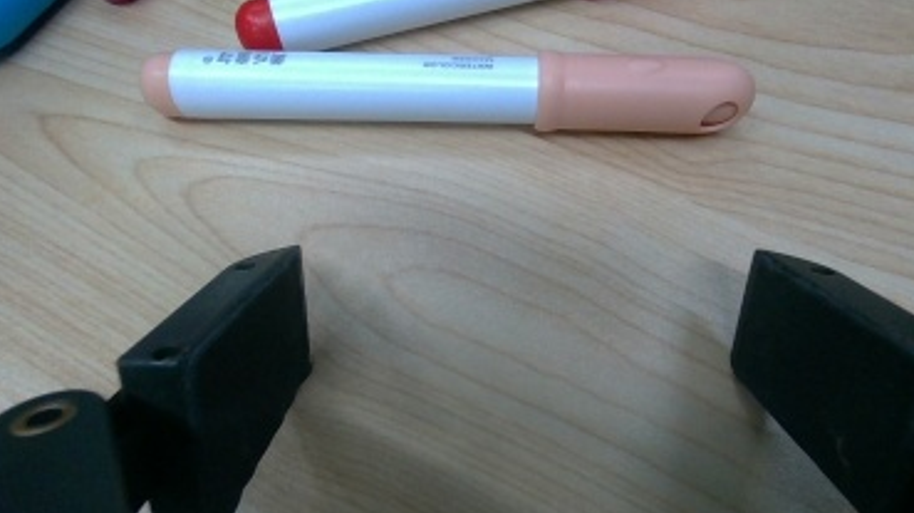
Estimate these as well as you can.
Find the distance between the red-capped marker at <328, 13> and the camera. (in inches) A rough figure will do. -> 5 inches
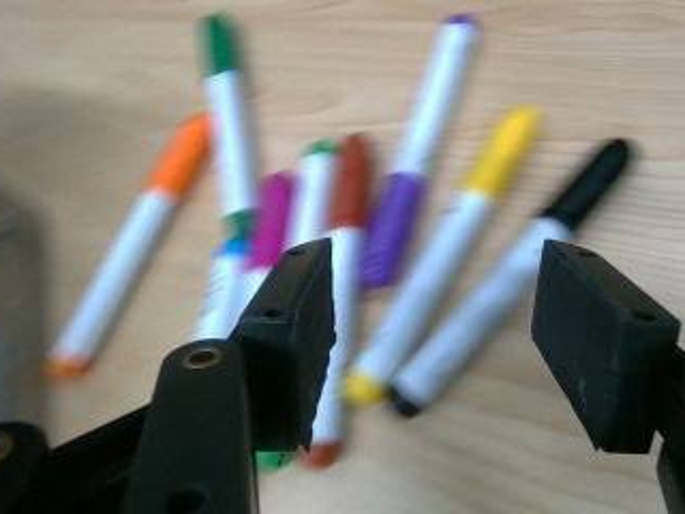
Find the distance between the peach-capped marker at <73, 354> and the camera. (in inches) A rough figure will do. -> 8 inches
